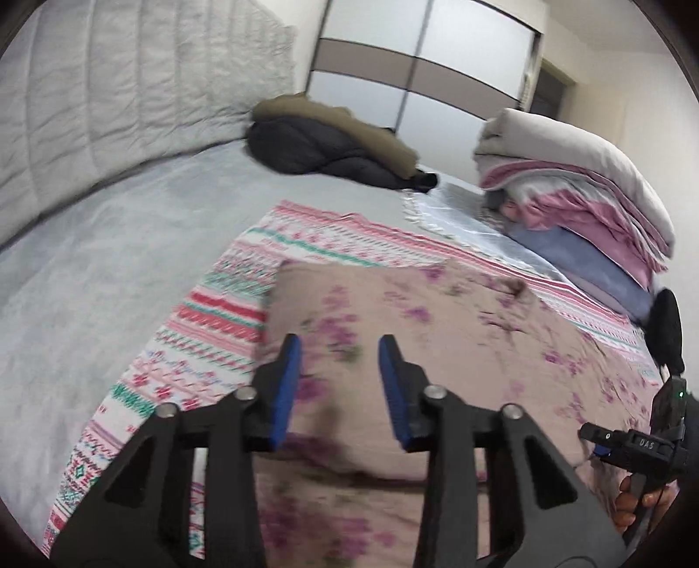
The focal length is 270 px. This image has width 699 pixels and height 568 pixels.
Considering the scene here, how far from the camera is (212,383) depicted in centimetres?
19.6

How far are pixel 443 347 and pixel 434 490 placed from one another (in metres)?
0.205

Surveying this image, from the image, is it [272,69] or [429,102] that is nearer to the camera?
[272,69]

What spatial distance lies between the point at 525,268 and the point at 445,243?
0.807ft

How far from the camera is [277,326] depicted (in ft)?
0.736

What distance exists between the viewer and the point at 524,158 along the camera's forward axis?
1.709 ft

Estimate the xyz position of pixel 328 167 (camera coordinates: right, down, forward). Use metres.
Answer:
(-0.031, -0.302, 0.671)

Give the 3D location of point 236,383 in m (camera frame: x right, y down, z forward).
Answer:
(-0.088, 0.087, 0.204)

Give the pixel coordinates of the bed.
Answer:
(88, 261)

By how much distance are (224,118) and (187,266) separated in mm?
598

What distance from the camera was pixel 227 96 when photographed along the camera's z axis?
0.618 m

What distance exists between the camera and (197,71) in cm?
46.0

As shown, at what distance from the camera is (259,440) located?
0.064 meters

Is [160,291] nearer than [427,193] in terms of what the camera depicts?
Yes

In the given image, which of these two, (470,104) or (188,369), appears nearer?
(188,369)

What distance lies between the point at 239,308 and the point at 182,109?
0.564 metres

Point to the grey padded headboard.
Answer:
[109, 88]

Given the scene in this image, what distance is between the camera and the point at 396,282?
1.015 feet

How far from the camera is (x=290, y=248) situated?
0.379 meters
